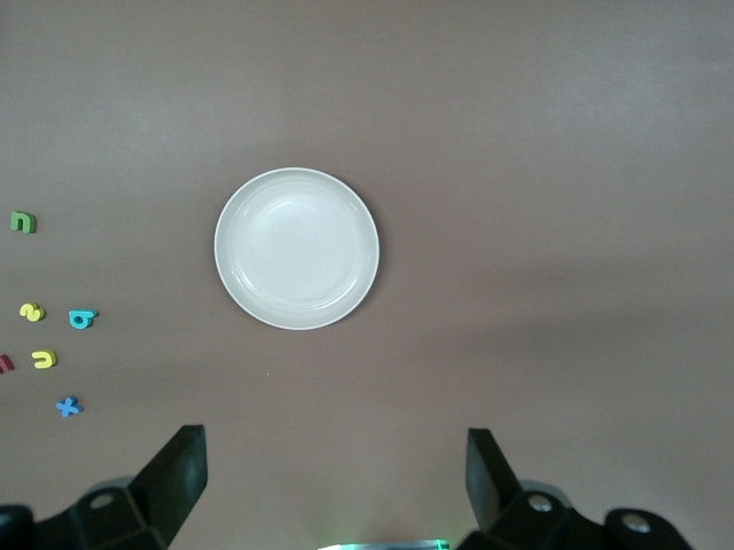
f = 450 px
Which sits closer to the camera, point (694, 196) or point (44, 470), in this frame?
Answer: That's point (694, 196).
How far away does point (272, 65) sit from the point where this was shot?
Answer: Point (272, 65) sits about 51.3 cm away.
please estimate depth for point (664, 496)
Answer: It's 63.5 cm away.
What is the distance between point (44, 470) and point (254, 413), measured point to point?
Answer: Estimated: 32.2 cm.
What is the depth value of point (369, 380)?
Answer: Roughly 59.9 cm from the viewpoint.
